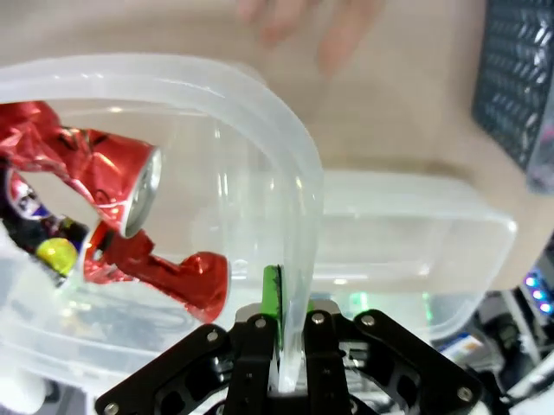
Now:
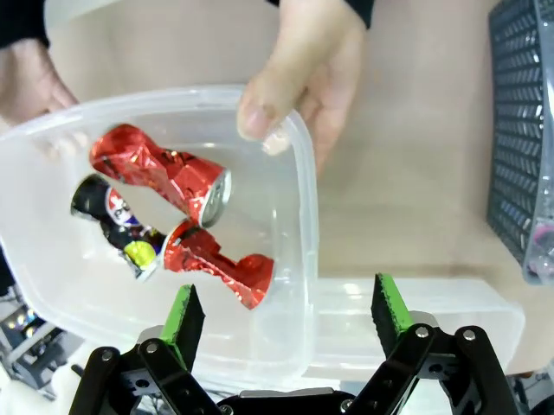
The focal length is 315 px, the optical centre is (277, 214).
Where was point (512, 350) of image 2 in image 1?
[497, 265]
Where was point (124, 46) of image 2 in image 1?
out of view
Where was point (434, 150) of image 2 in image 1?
[417, 25]
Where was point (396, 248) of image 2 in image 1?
[367, 137]
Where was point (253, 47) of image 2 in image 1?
out of view
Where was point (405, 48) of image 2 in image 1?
out of view
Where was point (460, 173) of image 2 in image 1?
[446, 56]
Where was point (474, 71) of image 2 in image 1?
out of view
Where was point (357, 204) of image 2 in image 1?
[322, 81]
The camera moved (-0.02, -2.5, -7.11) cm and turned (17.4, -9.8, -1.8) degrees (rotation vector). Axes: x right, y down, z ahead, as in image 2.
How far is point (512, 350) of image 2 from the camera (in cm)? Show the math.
In image 1: (497, 265)
Lens distortion: too large to triangulate
Depth by eye: about 27.4 cm
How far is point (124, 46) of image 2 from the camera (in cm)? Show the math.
In image 1: out of view, so can't triangulate
Depth by eye: about 35.5 cm
